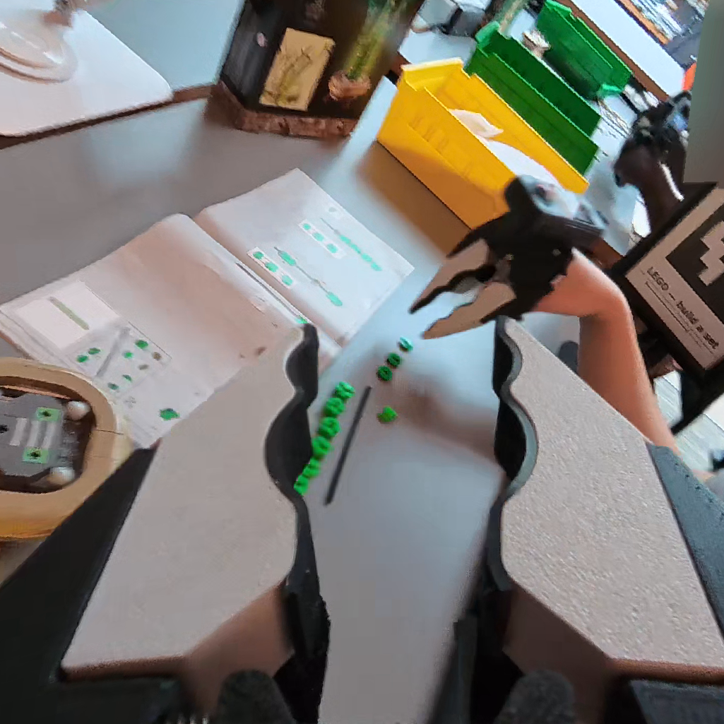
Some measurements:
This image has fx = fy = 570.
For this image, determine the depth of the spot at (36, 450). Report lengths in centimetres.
Roughly 29.8 cm.
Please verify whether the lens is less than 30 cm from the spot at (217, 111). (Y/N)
N.
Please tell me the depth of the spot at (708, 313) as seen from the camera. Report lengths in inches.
Roughly 32.3 in.
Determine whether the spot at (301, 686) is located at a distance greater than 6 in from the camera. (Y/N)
Y.
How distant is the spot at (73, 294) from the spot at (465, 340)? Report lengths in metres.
Roughly 0.390 m.
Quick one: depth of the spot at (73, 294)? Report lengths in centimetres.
Roughly 42.5 cm.
